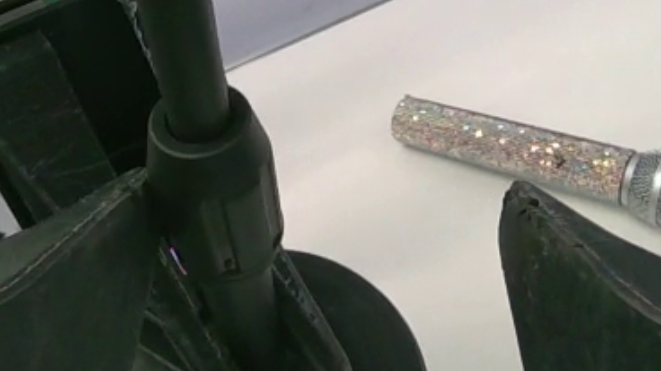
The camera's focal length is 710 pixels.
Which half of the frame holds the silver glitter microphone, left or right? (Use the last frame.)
right
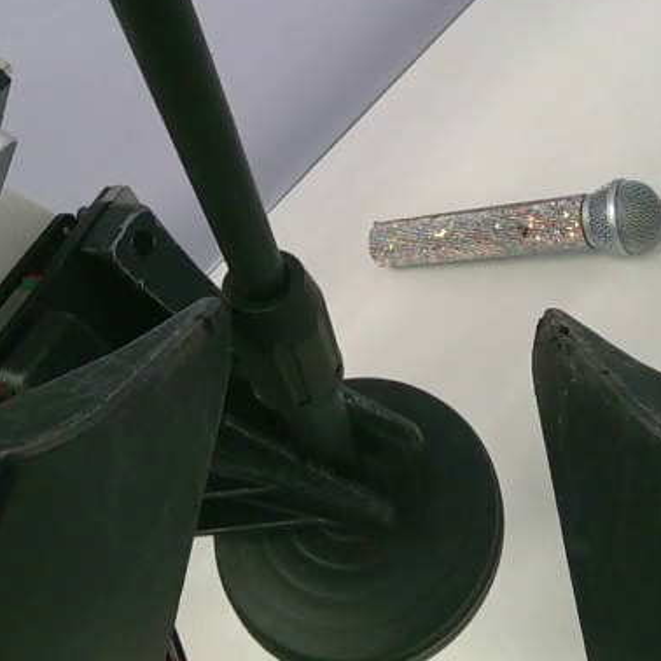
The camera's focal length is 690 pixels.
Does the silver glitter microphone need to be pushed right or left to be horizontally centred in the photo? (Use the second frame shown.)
left
